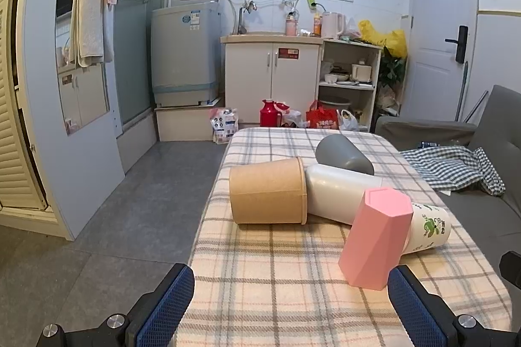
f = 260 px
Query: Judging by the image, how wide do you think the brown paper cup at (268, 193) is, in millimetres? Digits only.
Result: 87
